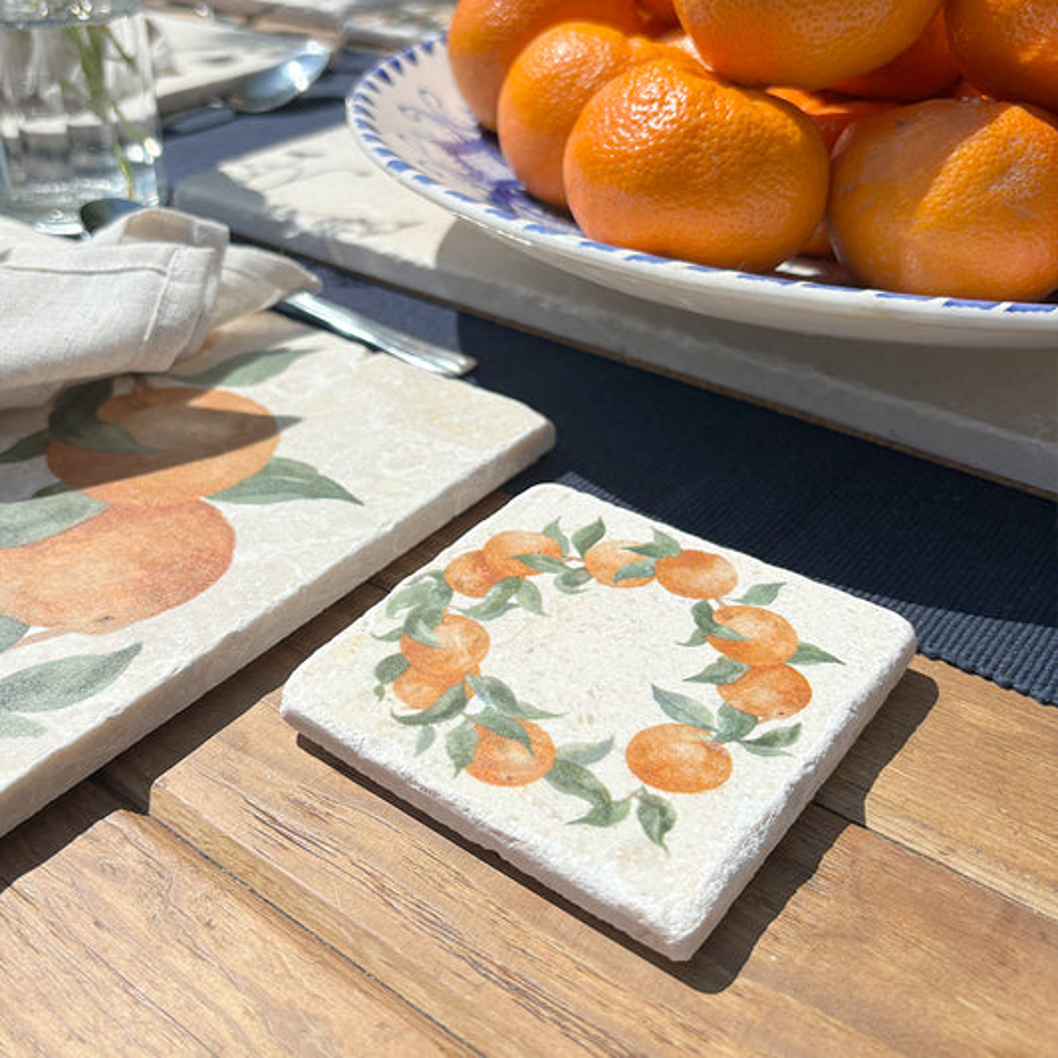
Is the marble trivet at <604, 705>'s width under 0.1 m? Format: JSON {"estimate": true}
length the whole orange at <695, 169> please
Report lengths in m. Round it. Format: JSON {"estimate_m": 0.06}
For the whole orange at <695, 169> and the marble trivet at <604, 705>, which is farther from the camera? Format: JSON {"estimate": "whole orange"}
